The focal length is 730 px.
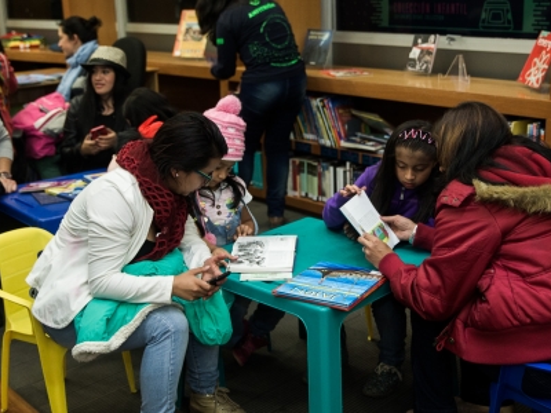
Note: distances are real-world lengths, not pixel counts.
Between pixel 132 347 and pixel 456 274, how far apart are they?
3.11 ft

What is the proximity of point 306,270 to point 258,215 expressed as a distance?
270 cm

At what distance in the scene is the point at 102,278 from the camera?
2083 mm

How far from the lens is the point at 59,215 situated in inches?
112

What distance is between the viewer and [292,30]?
459 centimetres

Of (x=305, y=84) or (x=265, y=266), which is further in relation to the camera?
(x=305, y=84)

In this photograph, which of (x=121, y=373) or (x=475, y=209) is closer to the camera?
(x=475, y=209)

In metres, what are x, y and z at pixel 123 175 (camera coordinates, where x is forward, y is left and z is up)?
(2.15, 0.44, 0.09)

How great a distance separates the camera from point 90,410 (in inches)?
105

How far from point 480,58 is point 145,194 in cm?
285

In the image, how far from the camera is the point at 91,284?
2109mm

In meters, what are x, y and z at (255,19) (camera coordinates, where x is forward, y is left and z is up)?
(4.17, 0.11, 1.06)

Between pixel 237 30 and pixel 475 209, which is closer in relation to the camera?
pixel 475 209

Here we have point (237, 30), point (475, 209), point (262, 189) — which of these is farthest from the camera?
point (262, 189)

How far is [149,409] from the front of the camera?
6.95ft

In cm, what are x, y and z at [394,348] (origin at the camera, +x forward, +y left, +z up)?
(261, -43, -51)

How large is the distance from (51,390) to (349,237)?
1.04m

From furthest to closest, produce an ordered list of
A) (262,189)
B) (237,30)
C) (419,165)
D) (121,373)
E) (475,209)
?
(262,189)
(237,30)
(121,373)
(419,165)
(475,209)

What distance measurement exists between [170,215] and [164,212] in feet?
0.13

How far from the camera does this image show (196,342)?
228 cm

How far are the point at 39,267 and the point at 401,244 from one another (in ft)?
3.70

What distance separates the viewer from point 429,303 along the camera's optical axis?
1970 millimetres

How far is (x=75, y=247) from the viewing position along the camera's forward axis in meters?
2.17
